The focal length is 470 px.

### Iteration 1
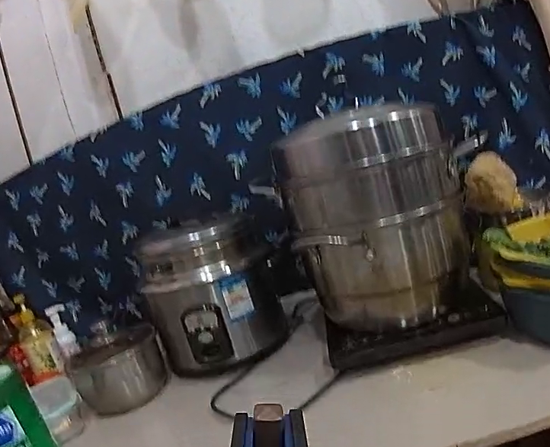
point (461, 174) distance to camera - 80.3 cm
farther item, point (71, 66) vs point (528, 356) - Point (71, 66)
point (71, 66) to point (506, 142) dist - 104.1 cm

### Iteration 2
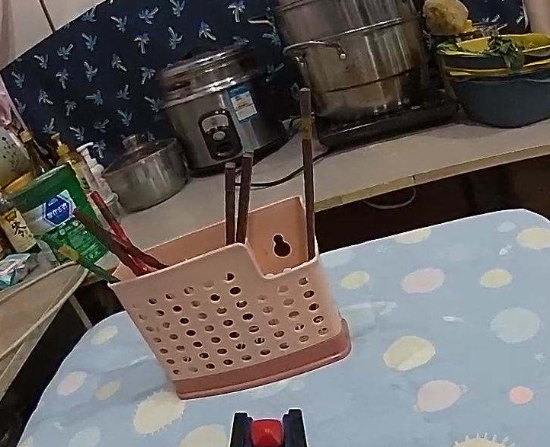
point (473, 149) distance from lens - 72.2 cm
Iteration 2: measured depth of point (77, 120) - 131.2 cm
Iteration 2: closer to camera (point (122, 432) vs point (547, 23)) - Point (122, 432)
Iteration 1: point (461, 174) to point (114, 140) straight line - 72.9 cm
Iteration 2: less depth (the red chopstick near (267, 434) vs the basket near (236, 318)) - The red chopstick
